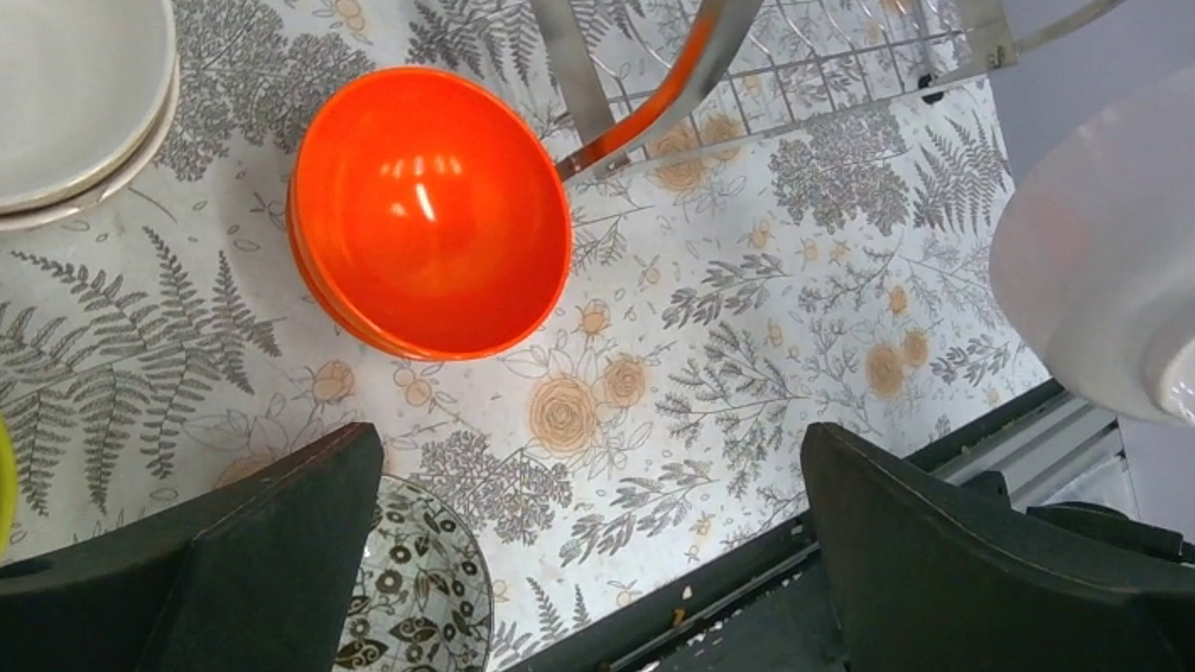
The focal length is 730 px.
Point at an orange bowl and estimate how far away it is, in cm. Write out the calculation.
Location: (431, 227)
Opposite edges: (429, 70), (429, 358)
Span in the image = 358 - 70 = 288 px
Physical span ≈ 11.1 cm
Distance = focal length · physical span / span in the image = 730 · 11.1 / 288 = 28.1 cm
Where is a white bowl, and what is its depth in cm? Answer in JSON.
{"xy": [1157, 232], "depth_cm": 16.8}
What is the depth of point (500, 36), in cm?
38.3
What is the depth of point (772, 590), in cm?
43.9
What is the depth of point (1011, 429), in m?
0.598
